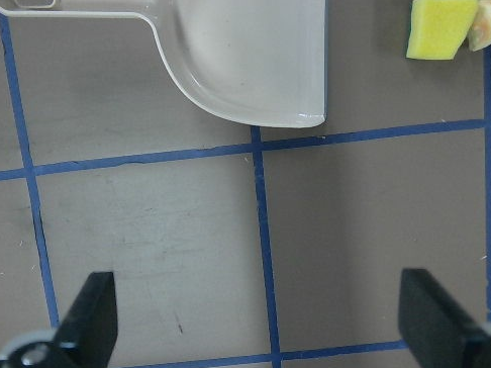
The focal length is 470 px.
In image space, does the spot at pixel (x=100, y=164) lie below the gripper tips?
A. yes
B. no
B
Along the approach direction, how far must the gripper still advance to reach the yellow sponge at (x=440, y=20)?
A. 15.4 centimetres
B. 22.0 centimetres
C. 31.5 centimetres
C
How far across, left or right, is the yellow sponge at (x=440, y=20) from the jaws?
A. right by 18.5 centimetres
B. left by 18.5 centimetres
A
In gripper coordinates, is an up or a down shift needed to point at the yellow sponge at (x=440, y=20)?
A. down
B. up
B
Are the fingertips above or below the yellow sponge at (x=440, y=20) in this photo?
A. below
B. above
A
